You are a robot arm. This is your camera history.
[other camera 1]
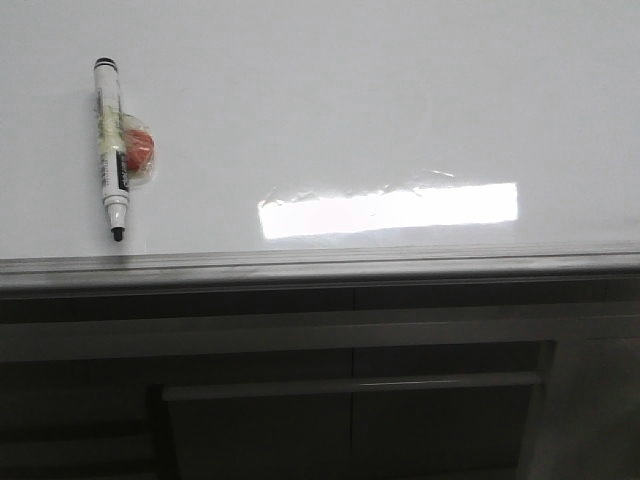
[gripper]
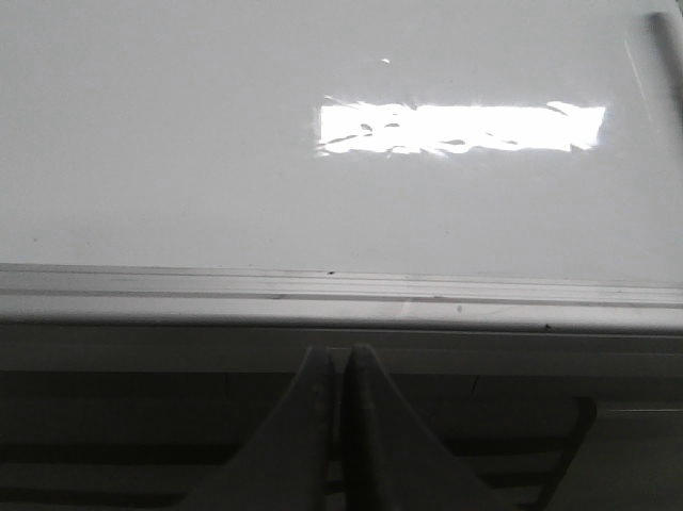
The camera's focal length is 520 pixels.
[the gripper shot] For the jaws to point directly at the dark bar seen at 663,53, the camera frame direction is up.
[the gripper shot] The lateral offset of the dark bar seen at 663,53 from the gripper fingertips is 6.1 inches to the right.
